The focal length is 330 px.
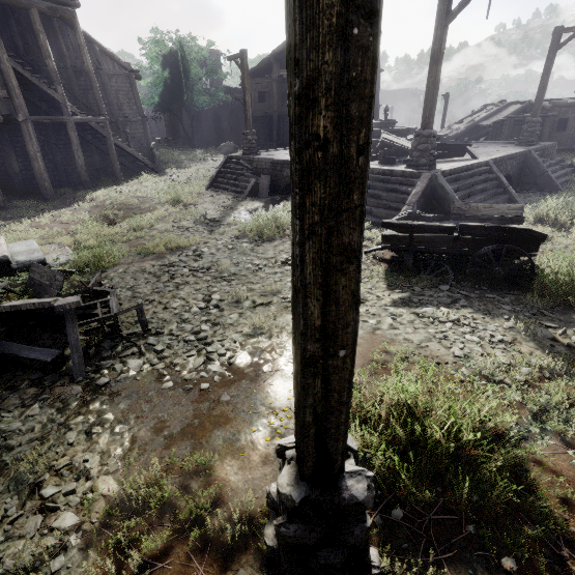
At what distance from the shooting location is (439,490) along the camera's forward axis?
328 cm

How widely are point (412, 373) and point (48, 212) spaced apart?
1755 centimetres

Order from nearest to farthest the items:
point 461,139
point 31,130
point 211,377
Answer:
point 211,377, point 31,130, point 461,139

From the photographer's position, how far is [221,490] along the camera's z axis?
130 inches

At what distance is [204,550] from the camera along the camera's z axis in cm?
284

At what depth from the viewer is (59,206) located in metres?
16.6

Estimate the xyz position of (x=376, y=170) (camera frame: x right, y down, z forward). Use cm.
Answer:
(307, -407, 1167)

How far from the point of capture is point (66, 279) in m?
7.93

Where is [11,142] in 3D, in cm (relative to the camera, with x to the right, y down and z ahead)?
(-1489, -782, 1736)

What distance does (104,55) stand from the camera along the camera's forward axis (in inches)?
845

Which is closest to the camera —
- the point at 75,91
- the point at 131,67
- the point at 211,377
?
the point at 211,377

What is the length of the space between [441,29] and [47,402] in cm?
1290

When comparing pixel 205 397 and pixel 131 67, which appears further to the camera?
pixel 131 67

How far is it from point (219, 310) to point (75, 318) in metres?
2.41

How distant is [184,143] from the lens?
4221 cm

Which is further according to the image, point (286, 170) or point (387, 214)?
point (286, 170)

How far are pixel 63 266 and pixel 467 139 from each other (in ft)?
114

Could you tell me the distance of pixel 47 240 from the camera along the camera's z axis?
12158 millimetres

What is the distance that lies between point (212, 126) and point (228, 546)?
45738 millimetres

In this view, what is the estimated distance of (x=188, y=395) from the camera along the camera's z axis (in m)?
4.48

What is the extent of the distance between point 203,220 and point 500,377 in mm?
10596

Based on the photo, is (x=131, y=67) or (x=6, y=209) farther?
(x=131, y=67)

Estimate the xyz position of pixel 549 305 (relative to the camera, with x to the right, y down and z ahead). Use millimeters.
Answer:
(4790, 325, 6263)
